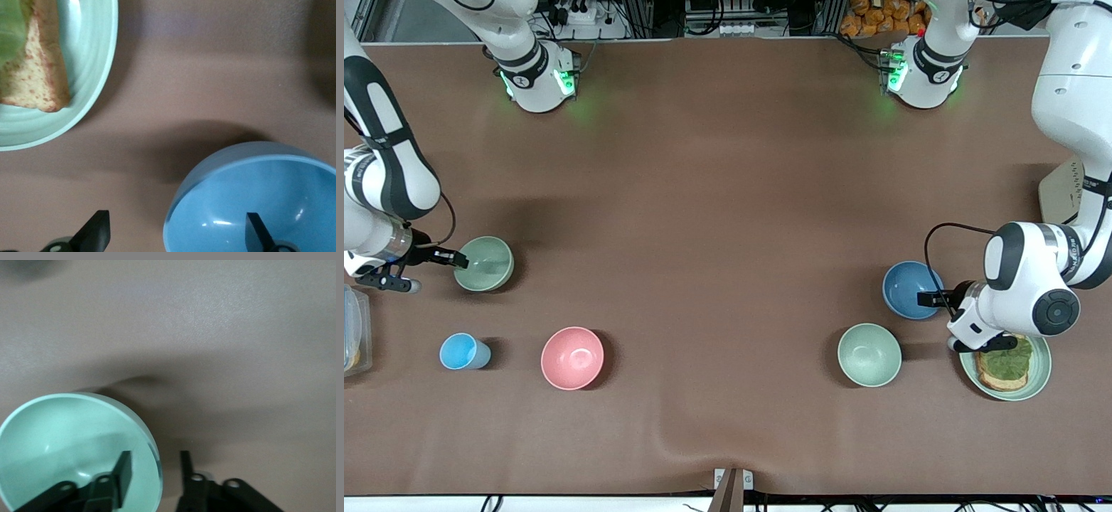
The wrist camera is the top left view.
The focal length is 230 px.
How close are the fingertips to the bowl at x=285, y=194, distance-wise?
~0.098 metres
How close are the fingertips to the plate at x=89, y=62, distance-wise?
~0.125 metres
